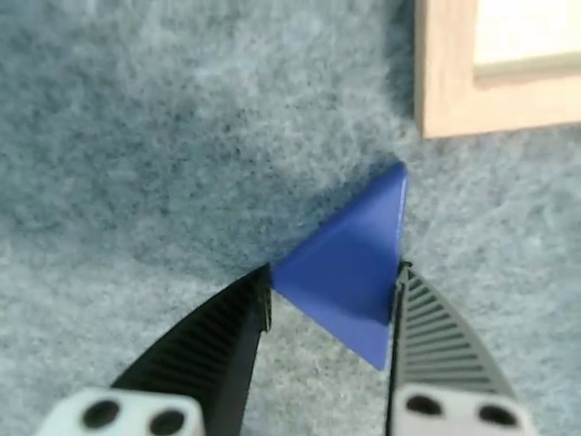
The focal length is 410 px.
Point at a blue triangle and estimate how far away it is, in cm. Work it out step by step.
Pixel: (339, 274)
Edge pixels: (291, 252), (396, 267)
Apparent size = sqrt((396 - 291)**2 + (267 - 252)**2) = 106 px
True size ~ 2.9 cm
Distance = focal length * true size / apparent size = 410 * 2.9 / 106 = 11.2 cm
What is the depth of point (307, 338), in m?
0.132
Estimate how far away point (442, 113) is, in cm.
8.6
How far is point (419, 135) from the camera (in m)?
0.098
